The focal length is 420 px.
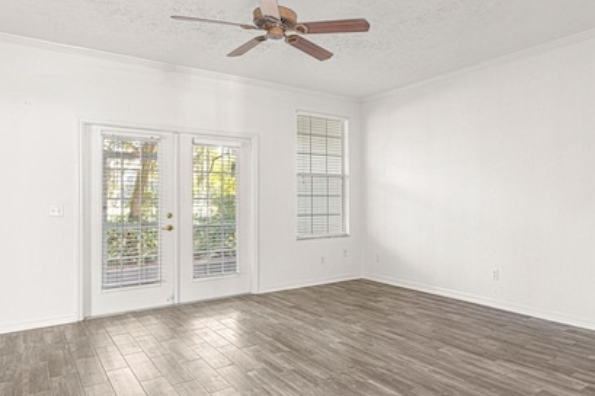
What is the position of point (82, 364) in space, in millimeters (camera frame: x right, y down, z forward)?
(-1671, 1314, 3557)

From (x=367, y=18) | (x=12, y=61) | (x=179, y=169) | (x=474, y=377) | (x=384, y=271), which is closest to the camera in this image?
(x=474, y=377)

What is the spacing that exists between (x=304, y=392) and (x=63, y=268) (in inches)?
129

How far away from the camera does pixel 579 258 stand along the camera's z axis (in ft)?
13.2

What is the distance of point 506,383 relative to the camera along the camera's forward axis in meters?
2.82

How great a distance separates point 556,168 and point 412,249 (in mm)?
2365

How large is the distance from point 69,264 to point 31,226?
0.53 meters

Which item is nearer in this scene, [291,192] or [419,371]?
[419,371]

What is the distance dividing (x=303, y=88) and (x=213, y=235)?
2.52m

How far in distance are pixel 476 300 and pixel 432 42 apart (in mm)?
3105

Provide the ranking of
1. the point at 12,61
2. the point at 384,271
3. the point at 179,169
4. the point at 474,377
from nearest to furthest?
the point at 474,377 → the point at 12,61 → the point at 179,169 → the point at 384,271

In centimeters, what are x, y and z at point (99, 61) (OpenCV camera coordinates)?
(-219, -153, 506)

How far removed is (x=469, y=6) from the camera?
3535 mm

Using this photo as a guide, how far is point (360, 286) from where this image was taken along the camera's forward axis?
635 cm

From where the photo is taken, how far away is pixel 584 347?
3.44m

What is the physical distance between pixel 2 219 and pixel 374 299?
4.18 metres

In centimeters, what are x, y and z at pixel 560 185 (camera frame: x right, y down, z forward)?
(280, -13, 422)

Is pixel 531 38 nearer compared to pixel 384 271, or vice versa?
pixel 531 38

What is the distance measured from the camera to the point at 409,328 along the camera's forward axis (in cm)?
417

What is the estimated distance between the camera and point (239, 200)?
6.01 meters

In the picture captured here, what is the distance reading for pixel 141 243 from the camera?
529cm

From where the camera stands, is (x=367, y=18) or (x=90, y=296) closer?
(x=367, y=18)

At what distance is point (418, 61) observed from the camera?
501cm
